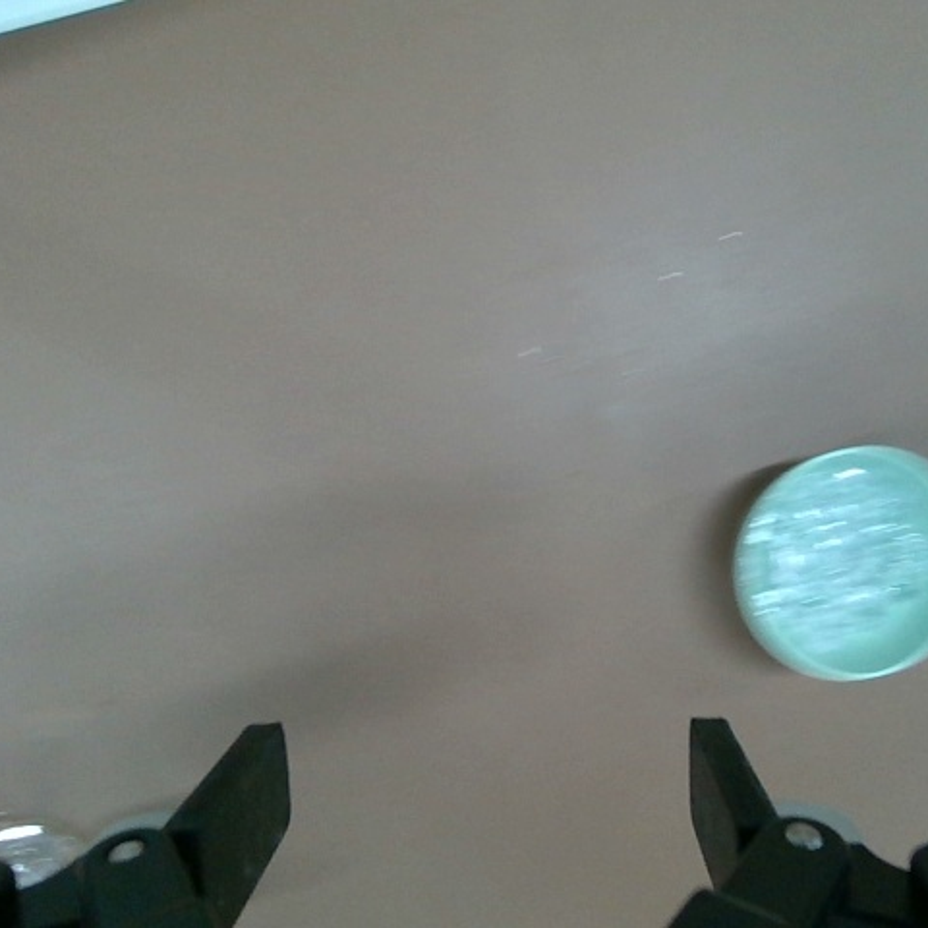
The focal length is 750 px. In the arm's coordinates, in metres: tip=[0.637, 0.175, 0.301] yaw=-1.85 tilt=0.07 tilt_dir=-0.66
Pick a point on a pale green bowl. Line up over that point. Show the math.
Pale green bowl: at (857, 550)
Where the gripper would land: (503, 537)
Gap right in the picture ≈ 0.217 m
Gap up in the picture ≈ -0.009 m
Picture right, in the arm's axes = (cos(yaw), sin(yaw)) = (cos(-1.85), sin(-1.85)) = (-0.276, -0.961)
Picture up, in the arm's axes = (-sin(yaw), cos(yaw)) = (0.961, -0.276)
Move = gap right × picture right + gap up × picture up = 0.217 × (-0.276, -0.961) + (-0.009) × (0.961, -0.276) = (-0.069, -0.206) m
New position = tip + move = (0.637, 0.175) + (-0.069, -0.206) = (0.568, -0.031) m
Length of the move = √((-0.069)² + (-0.206)²) = 0.217 m
Lined up before moving (within 0.02 m)? 0.217 ≥ 0.02, so no
